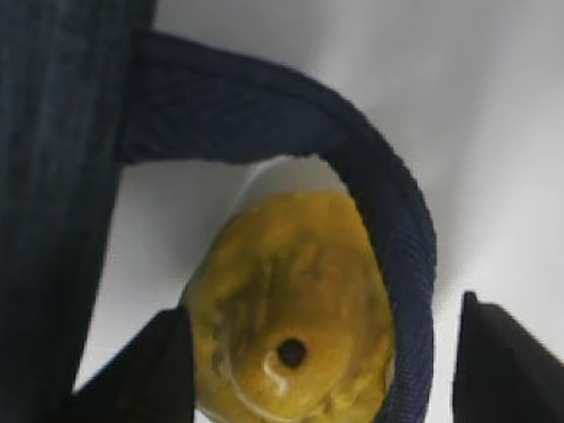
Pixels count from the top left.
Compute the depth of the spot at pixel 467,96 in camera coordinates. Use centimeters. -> Around 21.2 cm.
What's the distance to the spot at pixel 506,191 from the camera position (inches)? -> 8.5 in, roughly.
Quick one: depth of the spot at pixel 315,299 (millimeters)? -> About 161 mm.
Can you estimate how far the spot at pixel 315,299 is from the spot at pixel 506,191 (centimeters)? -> Approximately 8.7 cm.
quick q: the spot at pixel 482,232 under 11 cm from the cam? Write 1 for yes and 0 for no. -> 0
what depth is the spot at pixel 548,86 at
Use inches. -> Around 8.1 in.
